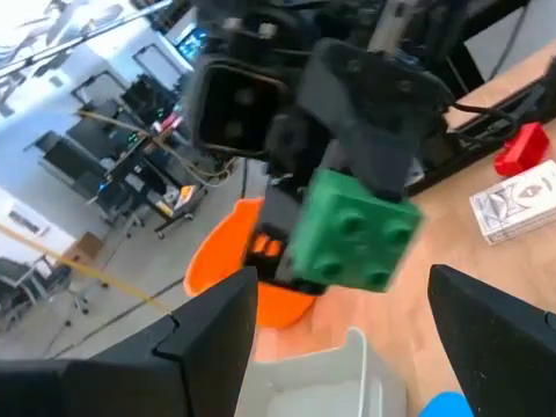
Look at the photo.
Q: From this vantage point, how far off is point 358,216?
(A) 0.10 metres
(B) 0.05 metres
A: (A)
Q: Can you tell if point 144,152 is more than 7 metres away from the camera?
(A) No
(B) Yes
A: (A)
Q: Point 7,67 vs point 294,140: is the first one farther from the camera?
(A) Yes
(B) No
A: (A)
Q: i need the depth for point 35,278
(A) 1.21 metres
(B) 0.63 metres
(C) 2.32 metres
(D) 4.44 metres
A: (D)
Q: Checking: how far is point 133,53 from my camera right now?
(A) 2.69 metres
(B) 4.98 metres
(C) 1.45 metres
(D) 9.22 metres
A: (B)
